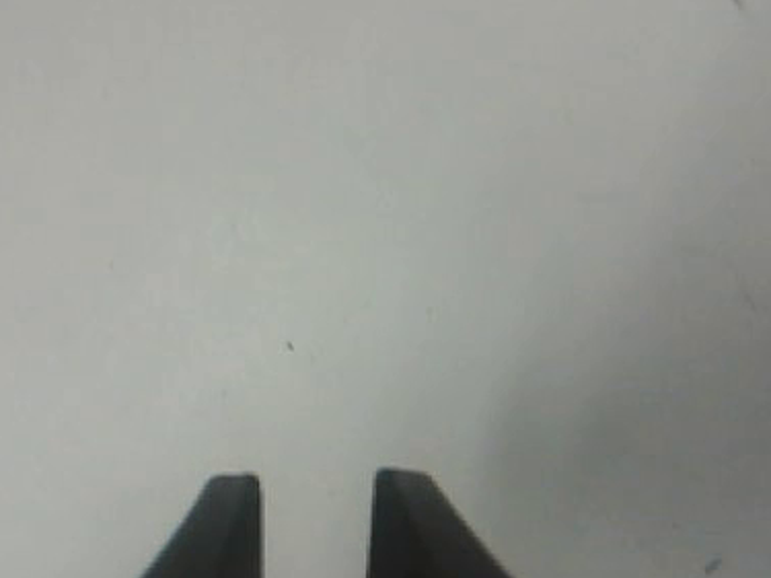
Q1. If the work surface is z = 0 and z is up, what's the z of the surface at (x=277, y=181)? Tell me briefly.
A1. The surface at (x=277, y=181) is 0.0 cm above the work surface.

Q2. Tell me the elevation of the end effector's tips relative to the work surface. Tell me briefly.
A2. The fingertips are 11.0 cm off the work surface.

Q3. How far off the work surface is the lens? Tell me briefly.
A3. The lens's height over the work surface is 22.8 cm.

